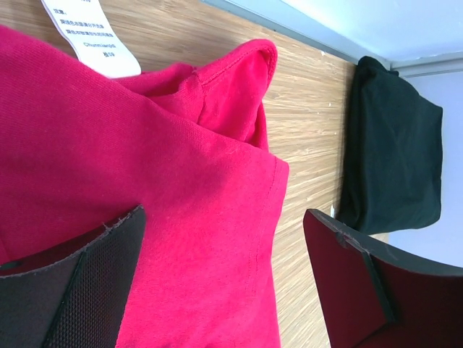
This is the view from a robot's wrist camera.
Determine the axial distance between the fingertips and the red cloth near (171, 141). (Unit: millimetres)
The red cloth near (171, 141) is 22 mm ahead.

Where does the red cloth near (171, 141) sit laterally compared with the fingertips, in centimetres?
2.7 cm left to line up with the red cloth near (171, 141).

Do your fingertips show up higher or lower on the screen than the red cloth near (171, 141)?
The fingertips are lower in the picture.

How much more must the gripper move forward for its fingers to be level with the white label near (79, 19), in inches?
Still 1.7 in.

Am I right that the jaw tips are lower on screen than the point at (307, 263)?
No.

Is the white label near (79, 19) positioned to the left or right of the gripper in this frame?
I'm going with left.

